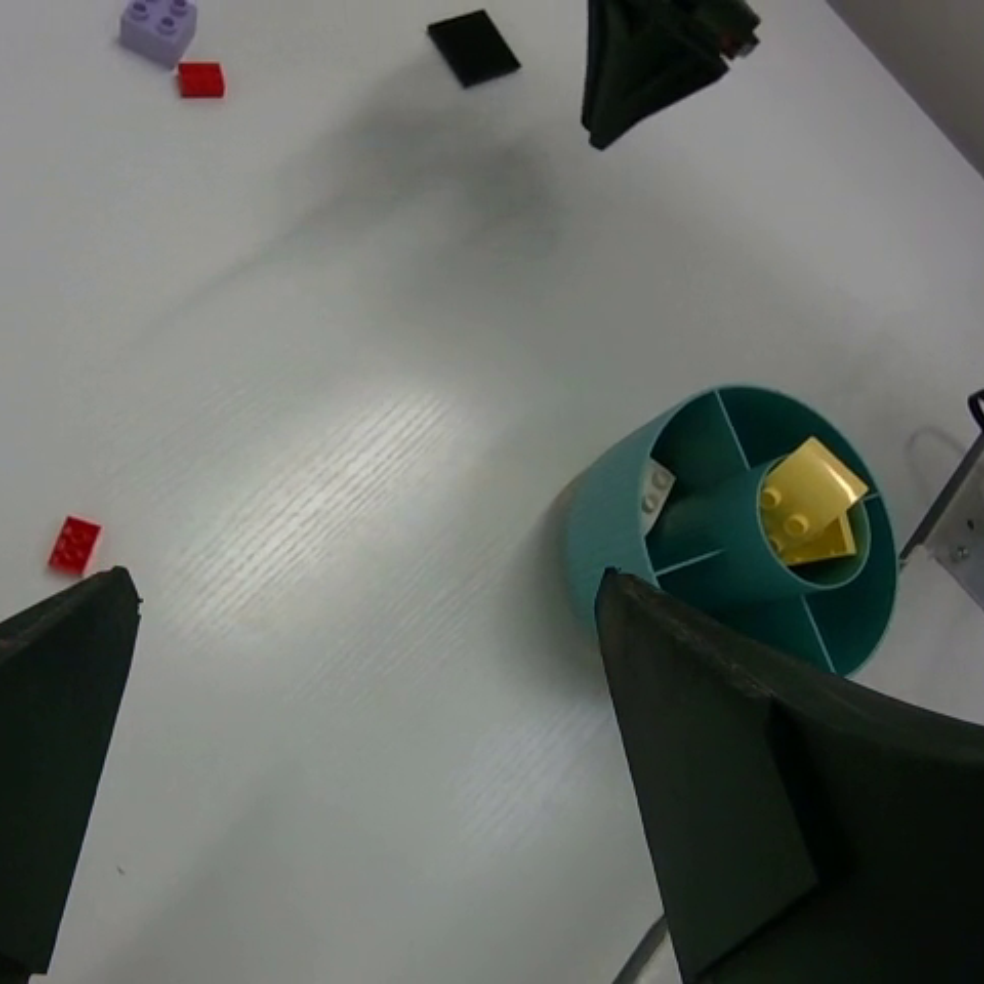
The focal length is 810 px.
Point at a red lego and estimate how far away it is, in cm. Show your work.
Position in the image: (78, 534)
Endpoints: (63, 570), (84, 521)
Size in pixels = sqrt((84 - 63)^2 + (570 - 521)^2) = 53 px
Real size ≈ 2.4 cm
Distance = focal length * real size / size in pixels = 810 * 2.4 / 53 = 36.7 cm
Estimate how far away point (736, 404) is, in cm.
40.9
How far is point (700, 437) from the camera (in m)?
0.40
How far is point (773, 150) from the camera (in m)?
0.59
